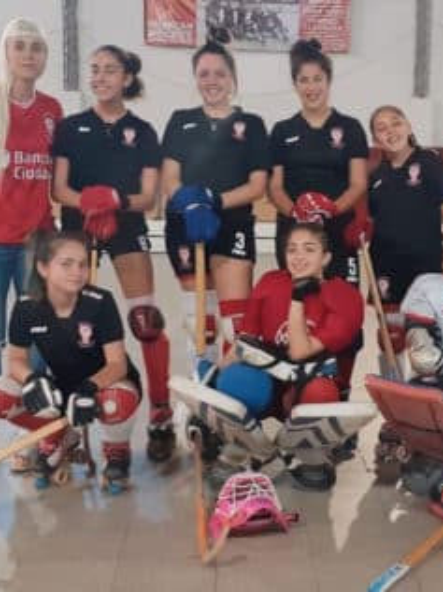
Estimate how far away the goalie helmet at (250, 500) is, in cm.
257.6
